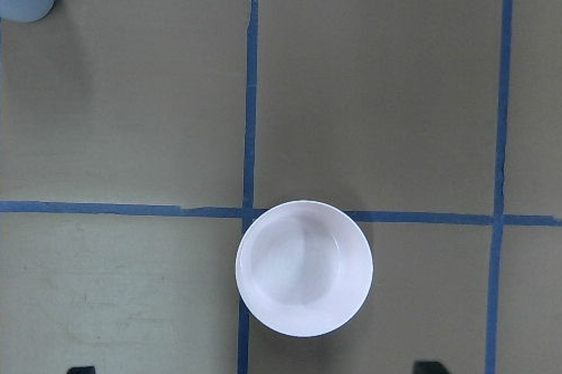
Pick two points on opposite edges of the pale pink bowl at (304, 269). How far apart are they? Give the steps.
True size: about 12.2 cm
Opposite edges: (255, 317), (352, 220)
Apparent size = sqrt((352 - 255)^2 + (317 - 220)^2) = 137 px
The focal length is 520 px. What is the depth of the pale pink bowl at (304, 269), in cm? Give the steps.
Depth = focal length * true size / apparent size = 520 * 12.2 / 137 = 46.3 cm
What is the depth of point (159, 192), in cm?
49.3
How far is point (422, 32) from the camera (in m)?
0.488
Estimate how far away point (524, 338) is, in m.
0.504
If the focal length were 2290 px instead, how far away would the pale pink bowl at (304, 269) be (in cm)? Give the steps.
Depth = focal length * true size / apparent size = 2290 * 12.2 / 137 = 203.9 cm
